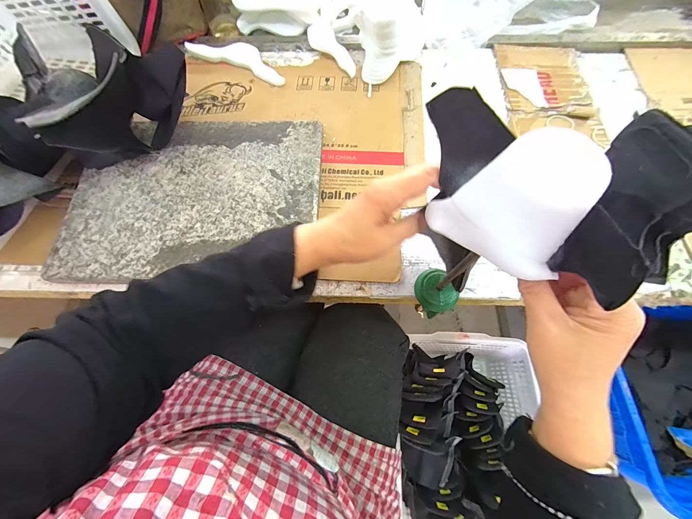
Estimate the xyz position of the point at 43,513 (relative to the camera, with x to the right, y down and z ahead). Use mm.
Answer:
(-169, 143, 166)

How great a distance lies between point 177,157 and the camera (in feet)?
1.660

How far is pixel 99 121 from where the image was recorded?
41.6cm

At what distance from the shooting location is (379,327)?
0.506 metres

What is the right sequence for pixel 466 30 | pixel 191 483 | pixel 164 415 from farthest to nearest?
pixel 466 30
pixel 164 415
pixel 191 483

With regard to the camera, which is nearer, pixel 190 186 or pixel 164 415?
pixel 164 415

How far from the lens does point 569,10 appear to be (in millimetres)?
683

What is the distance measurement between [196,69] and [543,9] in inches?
31.30

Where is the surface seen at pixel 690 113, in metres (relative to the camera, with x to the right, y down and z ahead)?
(0.641, -0.271, 0.550)

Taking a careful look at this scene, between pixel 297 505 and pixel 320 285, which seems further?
pixel 320 285

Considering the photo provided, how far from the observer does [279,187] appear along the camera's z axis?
18.76 inches

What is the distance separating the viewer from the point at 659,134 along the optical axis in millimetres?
317

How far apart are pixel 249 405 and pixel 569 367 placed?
0.409m

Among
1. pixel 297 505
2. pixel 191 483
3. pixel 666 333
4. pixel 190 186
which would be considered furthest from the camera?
pixel 666 333

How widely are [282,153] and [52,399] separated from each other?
419 mm

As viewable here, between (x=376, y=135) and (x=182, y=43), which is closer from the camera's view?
(x=376, y=135)

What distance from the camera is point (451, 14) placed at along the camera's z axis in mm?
619

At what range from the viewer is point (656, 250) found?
392 millimetres

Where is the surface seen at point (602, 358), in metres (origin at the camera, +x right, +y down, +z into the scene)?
(0.182, 0.071, 0.210)

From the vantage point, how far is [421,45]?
609 millimetres

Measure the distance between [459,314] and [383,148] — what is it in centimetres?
84.7

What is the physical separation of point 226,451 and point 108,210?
16.95 inches

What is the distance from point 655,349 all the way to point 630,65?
3.123 ft
